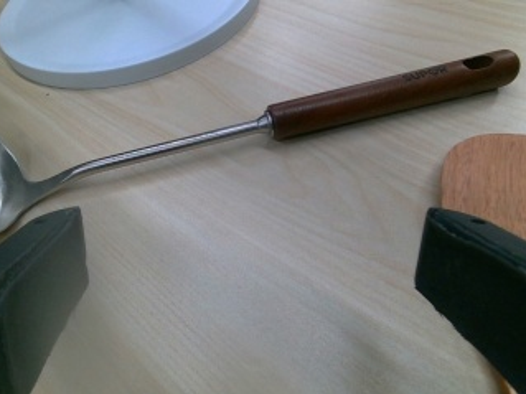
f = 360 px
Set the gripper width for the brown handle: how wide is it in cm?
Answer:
1.7 cm
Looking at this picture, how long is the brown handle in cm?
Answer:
12.3 cm
